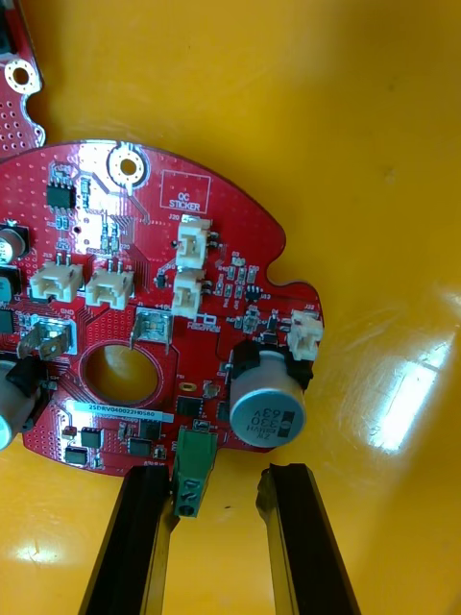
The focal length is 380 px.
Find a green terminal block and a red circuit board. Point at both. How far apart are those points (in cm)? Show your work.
Green terminal block: pixel (194, 459), depth: about 9.6 cm
Red circuit board: pixel (146, 223), depth: about 7.8 cm
Offset in the image plane: about 5.7 cm
Depth offset = 9.6 - 7.8 = 1.8 cm
Straight-line distance = sqrt(offset in the image plane^2 + depth offset^2) = sqrt(5.7^2 + 1.8^2) = 6.0 cm
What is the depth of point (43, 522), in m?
0.117
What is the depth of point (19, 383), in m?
0.086
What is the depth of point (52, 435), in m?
0.103
